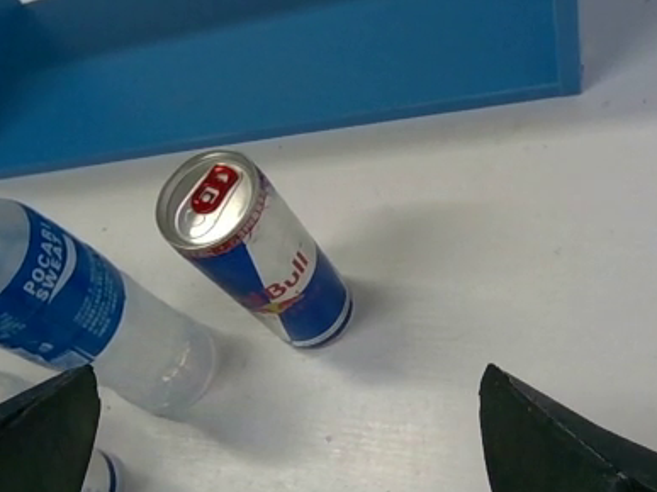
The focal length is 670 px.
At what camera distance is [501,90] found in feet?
1.38

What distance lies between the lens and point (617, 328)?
33.9cm

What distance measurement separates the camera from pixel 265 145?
0.48m

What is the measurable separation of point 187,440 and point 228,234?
168mm

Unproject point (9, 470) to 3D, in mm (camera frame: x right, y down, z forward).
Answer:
(-52, 36, 103)

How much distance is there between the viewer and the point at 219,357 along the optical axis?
41.2 centimetres

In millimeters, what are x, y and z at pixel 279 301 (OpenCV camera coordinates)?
(-25, 28, 332)

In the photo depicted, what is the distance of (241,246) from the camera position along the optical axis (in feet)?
0.96

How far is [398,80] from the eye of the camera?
454 mm

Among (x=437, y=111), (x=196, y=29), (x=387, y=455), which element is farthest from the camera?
(x=196, y=29)

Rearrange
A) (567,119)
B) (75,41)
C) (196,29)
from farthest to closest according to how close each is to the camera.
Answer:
(75,41), (196,29), (567,119)

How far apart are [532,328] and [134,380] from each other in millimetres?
217

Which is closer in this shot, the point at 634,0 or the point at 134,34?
the point at 634,0

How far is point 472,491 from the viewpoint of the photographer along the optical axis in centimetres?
32.5

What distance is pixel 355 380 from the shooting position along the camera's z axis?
373 mm

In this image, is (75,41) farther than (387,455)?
Yes

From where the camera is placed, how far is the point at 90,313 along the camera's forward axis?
1.030 feet

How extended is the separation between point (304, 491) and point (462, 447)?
3.50 inches

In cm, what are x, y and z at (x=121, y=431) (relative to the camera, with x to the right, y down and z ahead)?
(-13.2, 11.8, 41.1)

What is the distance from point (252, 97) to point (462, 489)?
30.9cm

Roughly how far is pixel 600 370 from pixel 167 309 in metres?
0.23

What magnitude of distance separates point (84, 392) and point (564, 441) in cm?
9.6

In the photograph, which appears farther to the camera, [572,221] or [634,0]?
[634,0]
